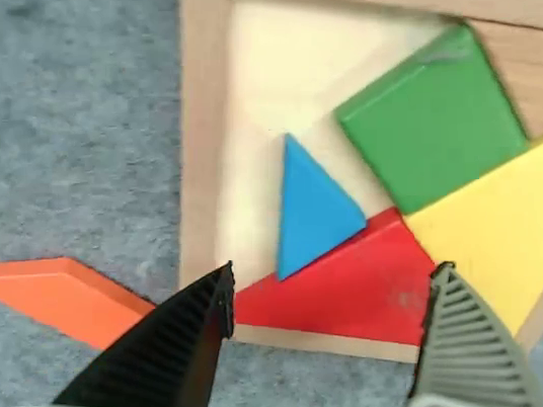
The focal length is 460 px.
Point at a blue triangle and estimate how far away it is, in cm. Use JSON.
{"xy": [314, 213], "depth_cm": 13.1}
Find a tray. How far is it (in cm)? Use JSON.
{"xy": [196, 120], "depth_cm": 12.0}
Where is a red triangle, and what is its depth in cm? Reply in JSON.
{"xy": [332, 312], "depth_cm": 14.9}
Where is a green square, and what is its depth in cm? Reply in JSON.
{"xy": [435, 120], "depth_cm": 11.3}
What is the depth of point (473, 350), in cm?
8.9
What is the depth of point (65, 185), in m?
0.139
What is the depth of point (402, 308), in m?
0.147
